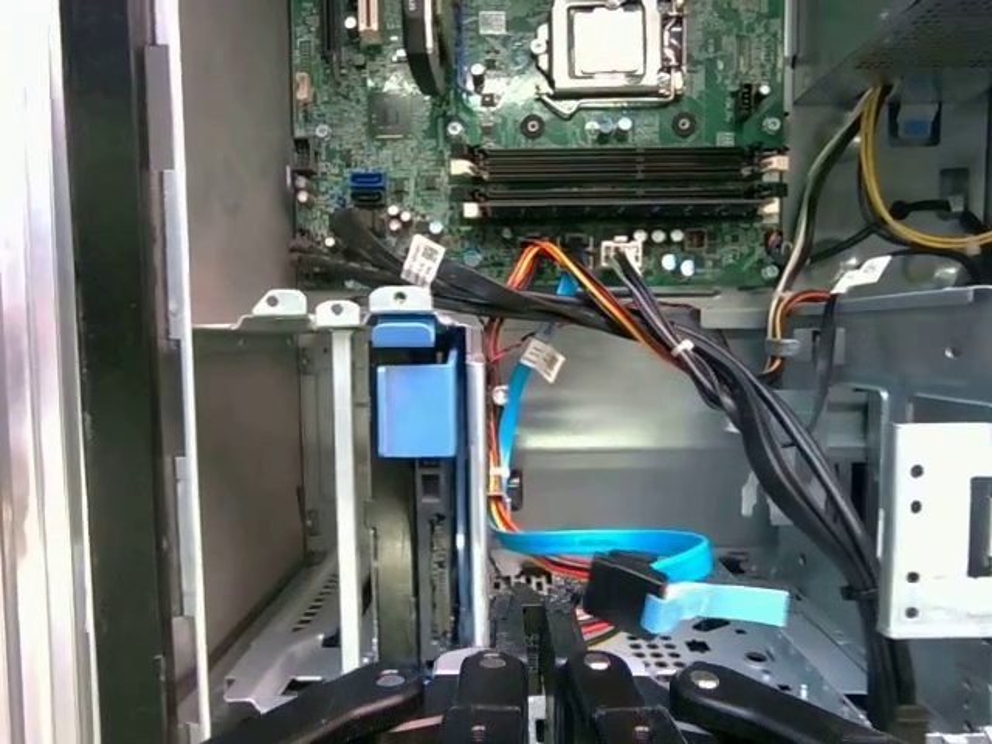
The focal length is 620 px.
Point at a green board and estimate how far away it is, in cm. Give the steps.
Location: (366, 120)
Opposite edges: (313, 144), (781, 144)
Size in the image = 781 - 313 = 468 px
Real size: about 23.3 cm
Depth = focal length * real size / size in the image = 620 * 23.3 / 468 = 30.9 cm
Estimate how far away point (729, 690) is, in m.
0.105
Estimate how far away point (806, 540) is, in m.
0.291
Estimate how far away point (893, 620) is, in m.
0.170
